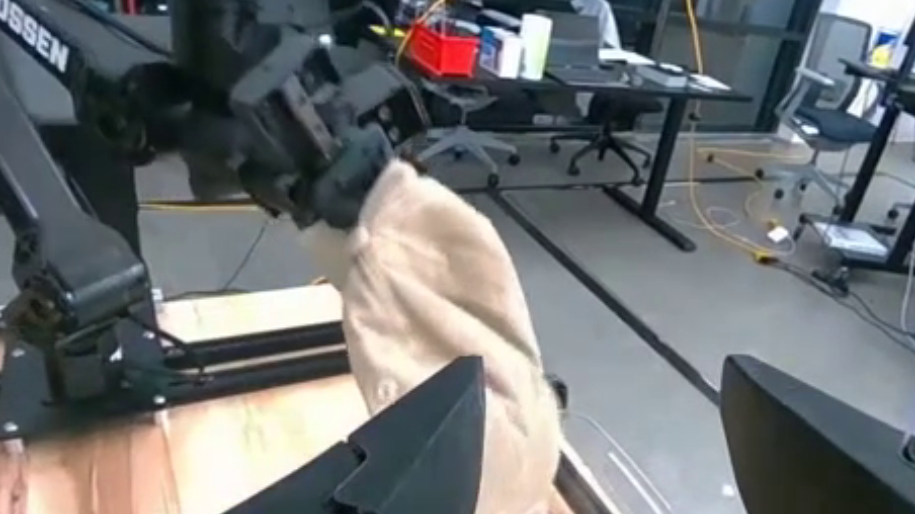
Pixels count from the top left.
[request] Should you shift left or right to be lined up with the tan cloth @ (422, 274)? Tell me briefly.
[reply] The tan cloth @ (422, 274) is positioned to the gripper's left.
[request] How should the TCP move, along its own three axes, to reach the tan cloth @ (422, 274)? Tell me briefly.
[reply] Go 81mm to the left, 72mm down and 234mm forward.
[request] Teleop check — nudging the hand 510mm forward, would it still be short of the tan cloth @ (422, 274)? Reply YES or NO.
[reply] NO
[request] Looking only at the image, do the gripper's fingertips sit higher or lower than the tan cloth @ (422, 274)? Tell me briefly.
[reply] In the image, the gripper's fingertips appear lower than the tan cloth @ (422, 274).
